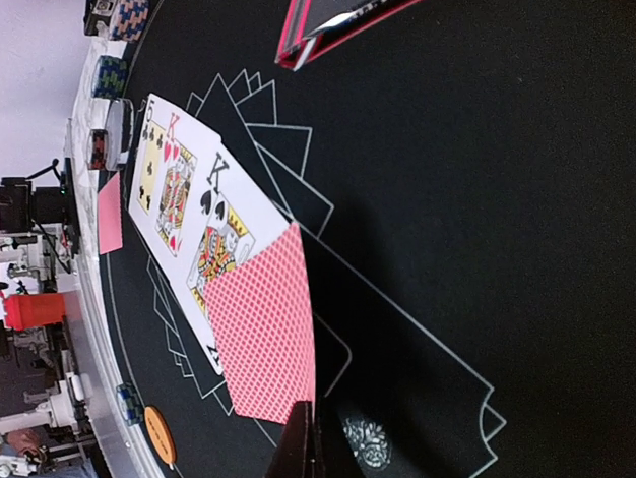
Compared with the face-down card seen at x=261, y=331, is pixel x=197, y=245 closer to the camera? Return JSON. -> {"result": false}
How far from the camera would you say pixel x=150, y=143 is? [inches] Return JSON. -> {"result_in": 7.9}
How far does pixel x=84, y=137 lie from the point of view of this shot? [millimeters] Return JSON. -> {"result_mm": 401}
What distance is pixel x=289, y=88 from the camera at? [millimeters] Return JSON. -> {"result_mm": 112}
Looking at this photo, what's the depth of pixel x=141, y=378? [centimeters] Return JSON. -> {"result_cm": 24.4}
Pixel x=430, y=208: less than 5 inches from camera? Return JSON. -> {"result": true}
